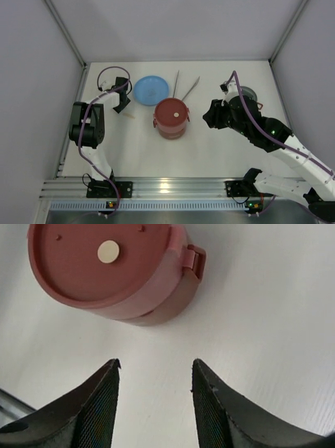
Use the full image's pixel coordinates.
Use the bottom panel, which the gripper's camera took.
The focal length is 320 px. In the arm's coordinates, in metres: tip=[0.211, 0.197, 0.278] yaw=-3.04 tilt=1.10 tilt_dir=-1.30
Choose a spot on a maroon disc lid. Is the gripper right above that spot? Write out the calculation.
Maroon disc lid: pixel (79, 227)
Spot straight below the gripper: (223, 377)
Offset right in the image ≈ -0.113 m
Offset up in the image ≈ 0.138 m
Image right, in the arm's axes = (cos(yaw), sin(yaw)) = (cos(-3.04), sin(-3.04)) = (-0.995, -0.101)
Image up, in the arm's axes = (-sin(yaw), cos(yaw)) = (0.101, -0.995)
Move = offset right × image right + offset up × image up = -0.113 × (-0.995, -0.101) + 0.138 × (0.101, -0.995) = (0.126, -0.126) m
Goal = tip + move = (0.211, 0.197) + (0.126, -0.126) = (0.337, 0.071) m
Distance to move = √(0.126² + (-0.126)²) = 0.178 m
Lined up (within 0.02 m)? 0.178 ≥ 0.02, so no
